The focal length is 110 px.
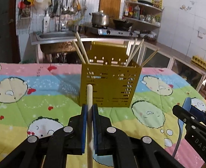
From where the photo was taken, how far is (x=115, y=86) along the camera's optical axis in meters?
0.296

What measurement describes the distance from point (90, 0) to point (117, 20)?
1.695 feet

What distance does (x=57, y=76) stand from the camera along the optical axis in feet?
1.330

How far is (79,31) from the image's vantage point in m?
1.408

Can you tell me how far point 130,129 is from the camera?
0.887 feet

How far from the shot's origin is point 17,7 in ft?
2.849

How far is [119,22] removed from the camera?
146.5 cm

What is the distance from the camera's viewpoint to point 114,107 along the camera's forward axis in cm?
33.3

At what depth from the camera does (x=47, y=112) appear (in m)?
0.269

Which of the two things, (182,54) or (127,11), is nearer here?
(182,54)

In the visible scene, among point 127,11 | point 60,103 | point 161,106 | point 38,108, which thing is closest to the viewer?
point 38,108

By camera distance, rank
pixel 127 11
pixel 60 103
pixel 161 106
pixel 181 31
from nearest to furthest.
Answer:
pixel 60 103, pixel 161 106, pixel 181 31, pixel 127 11

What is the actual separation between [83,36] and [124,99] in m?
1.038

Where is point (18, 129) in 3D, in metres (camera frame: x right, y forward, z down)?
(-0.192, 0.198, 0.110)

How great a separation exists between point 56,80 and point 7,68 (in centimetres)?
26.0

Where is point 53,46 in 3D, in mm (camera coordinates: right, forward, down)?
(-484, 1011, -365)

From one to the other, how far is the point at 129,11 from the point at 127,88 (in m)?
2.027

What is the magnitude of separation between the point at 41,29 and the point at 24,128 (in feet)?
4.731

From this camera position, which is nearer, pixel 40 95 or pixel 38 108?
pixel 38 108

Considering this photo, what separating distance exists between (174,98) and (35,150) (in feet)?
1.582

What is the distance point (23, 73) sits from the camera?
38.2 centimetres

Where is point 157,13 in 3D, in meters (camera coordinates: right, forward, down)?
(1.078, 1.710, -1.294)

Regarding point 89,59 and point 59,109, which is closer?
point 59,109
